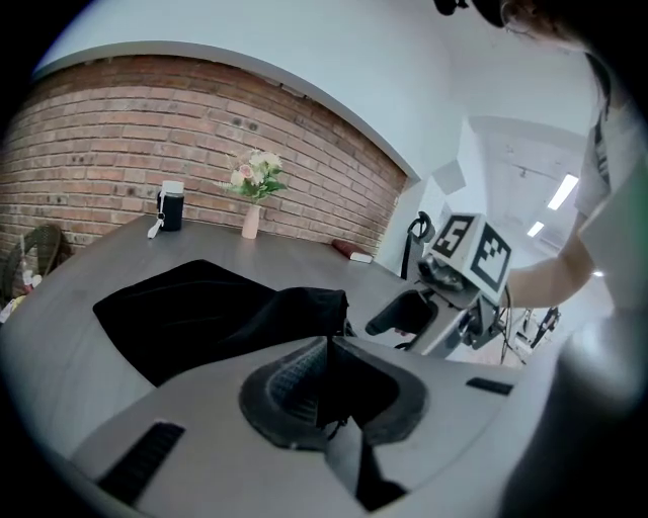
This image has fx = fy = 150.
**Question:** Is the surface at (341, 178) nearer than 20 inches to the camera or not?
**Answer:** No

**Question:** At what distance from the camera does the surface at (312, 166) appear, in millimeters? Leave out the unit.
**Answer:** 692

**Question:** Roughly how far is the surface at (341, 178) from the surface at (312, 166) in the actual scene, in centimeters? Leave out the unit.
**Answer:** 19.2

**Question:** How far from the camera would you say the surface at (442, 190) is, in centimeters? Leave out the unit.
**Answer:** 105.7

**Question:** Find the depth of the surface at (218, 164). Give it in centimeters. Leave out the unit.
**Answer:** 48.8

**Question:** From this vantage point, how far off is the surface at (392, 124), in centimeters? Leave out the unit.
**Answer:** 64.1

